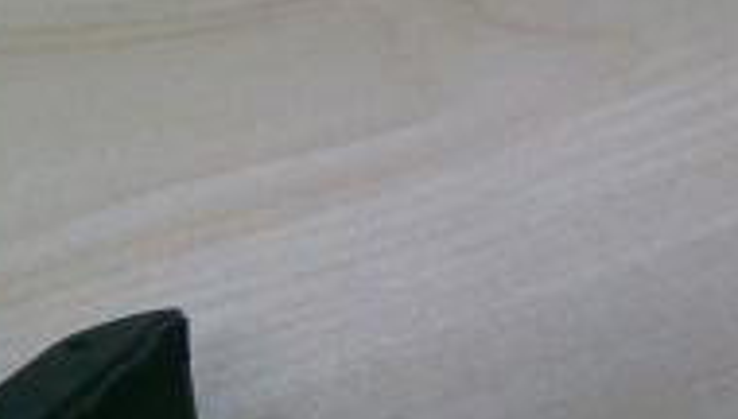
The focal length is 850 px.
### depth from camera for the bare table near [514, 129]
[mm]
123 millimetres

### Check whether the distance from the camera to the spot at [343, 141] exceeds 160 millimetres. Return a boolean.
false

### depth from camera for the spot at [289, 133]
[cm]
12.9 centimetres

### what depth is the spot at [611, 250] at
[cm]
11.0 centimetres

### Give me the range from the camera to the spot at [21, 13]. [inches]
5.9 inches

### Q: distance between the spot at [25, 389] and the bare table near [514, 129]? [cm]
7.5 centimetres

